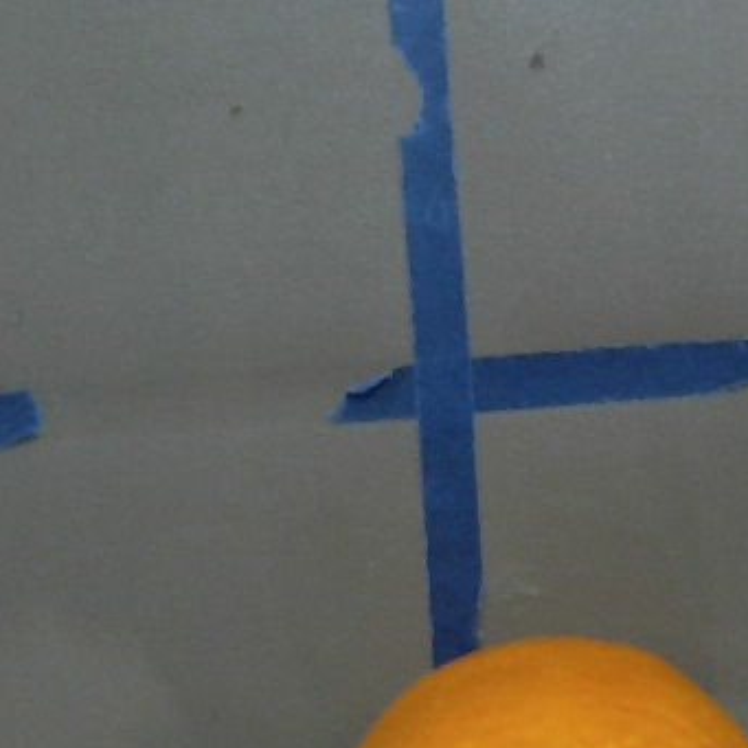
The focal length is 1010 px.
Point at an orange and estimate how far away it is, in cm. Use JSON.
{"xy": [558, 727], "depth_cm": 13.6}
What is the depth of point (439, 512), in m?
0.18
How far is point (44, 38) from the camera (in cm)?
18.1
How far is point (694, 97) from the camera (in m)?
0.18
